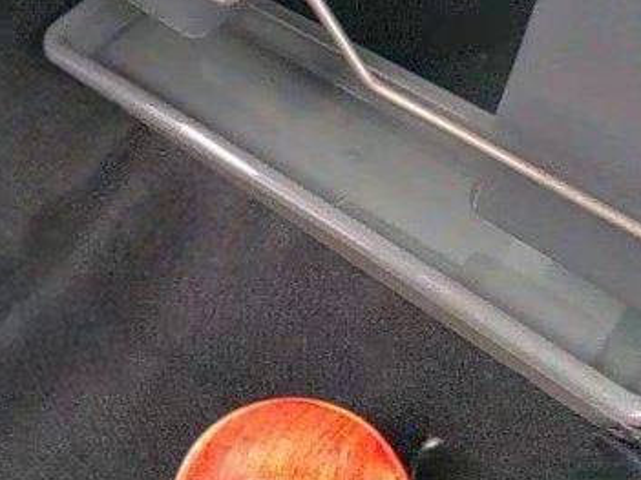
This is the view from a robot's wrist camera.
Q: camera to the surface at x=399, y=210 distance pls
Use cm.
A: 22.9 centimetres
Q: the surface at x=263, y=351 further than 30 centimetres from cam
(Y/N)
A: N
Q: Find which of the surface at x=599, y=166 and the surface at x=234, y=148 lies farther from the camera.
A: The surface at x=234, y=148
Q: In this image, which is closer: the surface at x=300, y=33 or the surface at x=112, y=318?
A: The surface at x=112, y=318
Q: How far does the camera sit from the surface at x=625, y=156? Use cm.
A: 14.6 centimetres
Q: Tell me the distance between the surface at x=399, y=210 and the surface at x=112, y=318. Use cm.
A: 9.5 centimetres
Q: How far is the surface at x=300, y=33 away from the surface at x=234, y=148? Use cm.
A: 6.3 centimetres
